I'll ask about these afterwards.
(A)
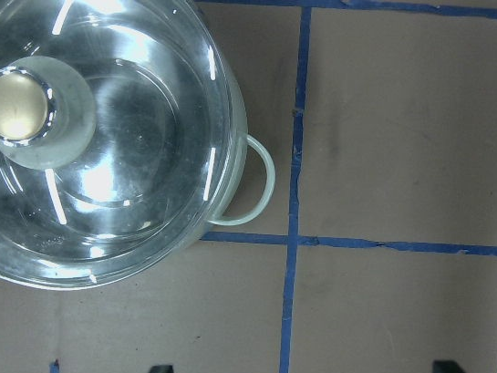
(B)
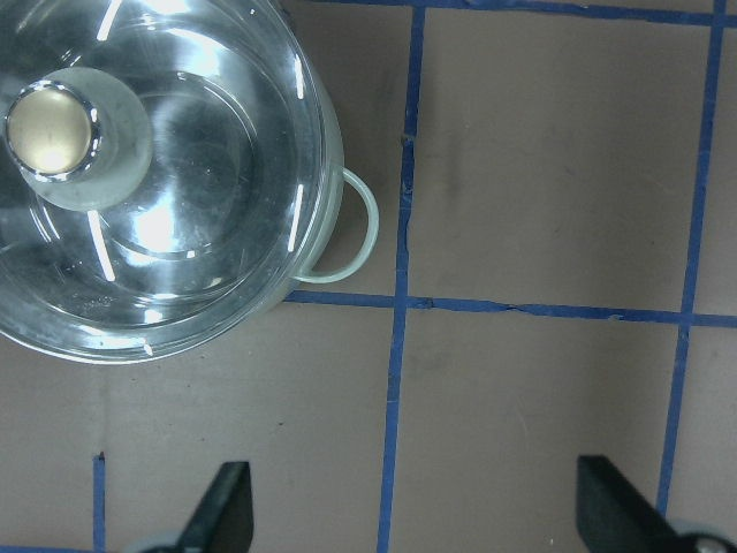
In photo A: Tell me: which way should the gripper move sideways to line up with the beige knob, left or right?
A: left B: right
A
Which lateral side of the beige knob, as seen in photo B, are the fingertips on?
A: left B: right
B
